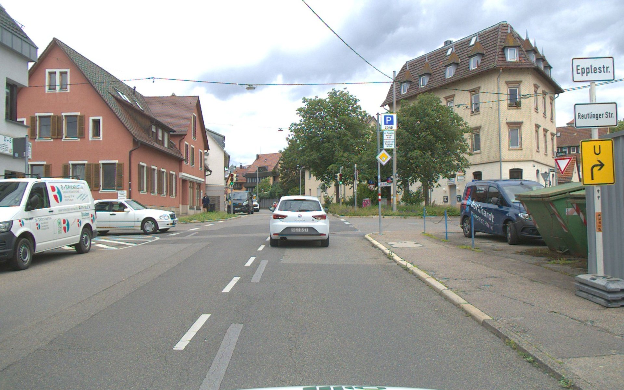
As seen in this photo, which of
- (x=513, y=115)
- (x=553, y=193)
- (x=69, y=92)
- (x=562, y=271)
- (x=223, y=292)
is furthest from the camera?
(x=513, y=115)

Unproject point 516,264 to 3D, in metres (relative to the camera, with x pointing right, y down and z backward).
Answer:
(3.95, 1.37, -10.39)

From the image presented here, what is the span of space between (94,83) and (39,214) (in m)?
22.0

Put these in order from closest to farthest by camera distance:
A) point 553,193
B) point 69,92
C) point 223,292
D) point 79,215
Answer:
point 223,292 < point 553,193 < point 79,215 < point 69,92

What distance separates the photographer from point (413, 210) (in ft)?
112

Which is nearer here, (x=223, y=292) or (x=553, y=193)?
(x=223, y=292)

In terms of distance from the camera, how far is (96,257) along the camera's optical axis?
43.0ft

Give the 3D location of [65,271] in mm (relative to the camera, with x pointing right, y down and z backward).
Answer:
(-5158, 1561, -10765)

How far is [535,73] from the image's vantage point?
149 feet

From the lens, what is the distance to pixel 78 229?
541 inches

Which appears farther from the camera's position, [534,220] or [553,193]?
[534,220]

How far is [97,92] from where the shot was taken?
30454mm

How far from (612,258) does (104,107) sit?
2910 cm

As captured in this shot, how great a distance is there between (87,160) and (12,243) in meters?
21.3

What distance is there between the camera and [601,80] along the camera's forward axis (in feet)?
23.2

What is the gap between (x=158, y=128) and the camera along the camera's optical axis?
35.2m

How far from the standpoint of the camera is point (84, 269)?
440 inches

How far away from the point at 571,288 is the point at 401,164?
29.5 m

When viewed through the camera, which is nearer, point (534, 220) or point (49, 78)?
point (534, 220)

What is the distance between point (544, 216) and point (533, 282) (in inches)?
165

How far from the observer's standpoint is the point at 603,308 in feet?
21.6

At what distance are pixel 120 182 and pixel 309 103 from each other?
20.9 metres

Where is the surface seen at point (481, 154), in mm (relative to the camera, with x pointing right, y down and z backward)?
(14216, -3053, -45310)
